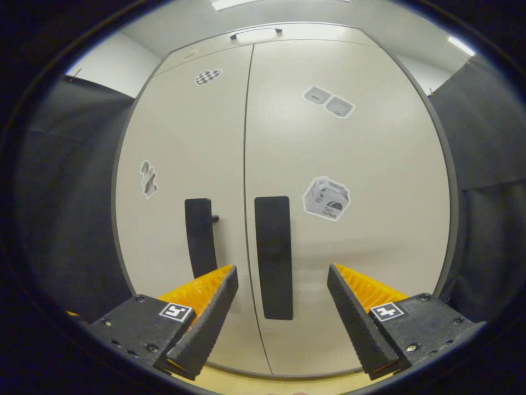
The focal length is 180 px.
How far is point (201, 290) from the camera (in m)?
0.095
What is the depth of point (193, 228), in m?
0.158
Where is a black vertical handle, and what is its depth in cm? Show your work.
Location: (271, 205)
Edges: (257, 259), (291, 257)
Size in pixels = √((291 - 257)² + (259 - 257)²) = 34 px
Actual size ≈ 2.9 cm
Depth = focal length × actual size / size in pixels = 180 × 2.9 / 34 = 15.4 cm
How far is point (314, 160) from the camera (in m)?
0.179
